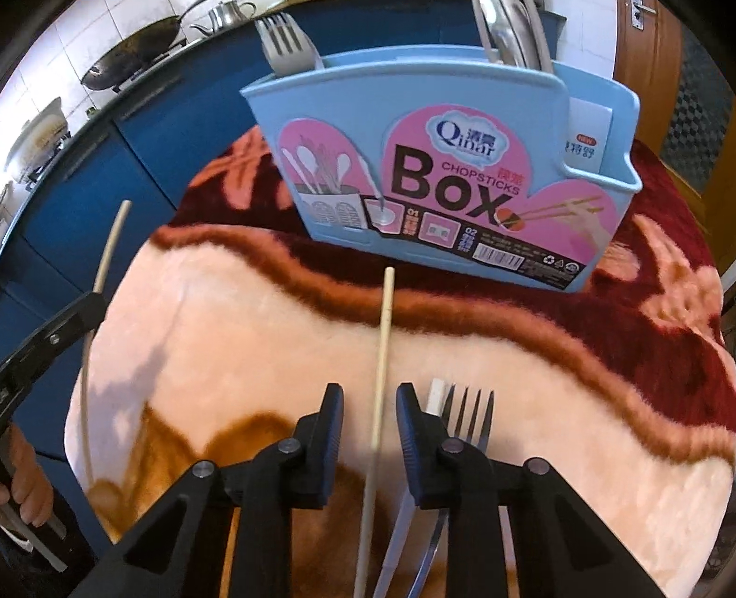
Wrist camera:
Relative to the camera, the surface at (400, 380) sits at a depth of 13 centimetres.
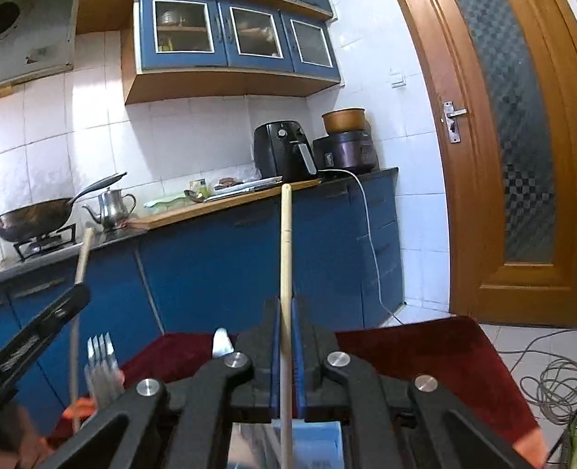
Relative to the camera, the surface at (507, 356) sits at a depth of 84 centimetres.
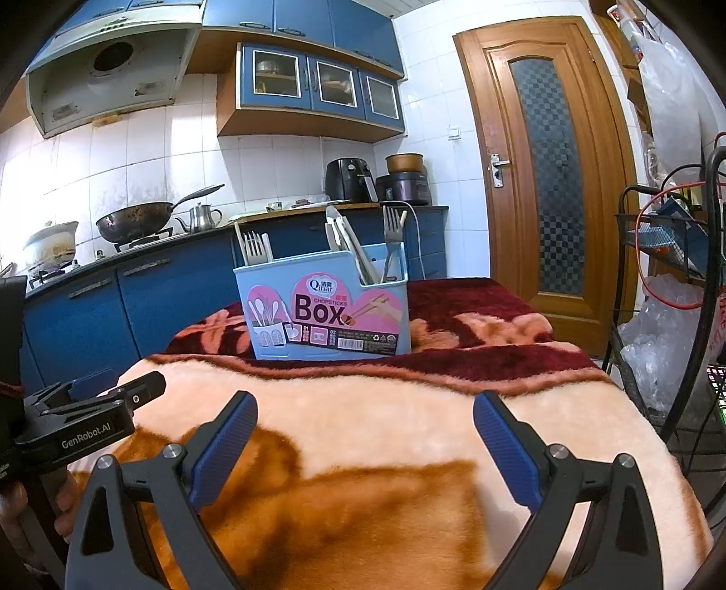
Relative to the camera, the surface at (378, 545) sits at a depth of 10 centimetres.
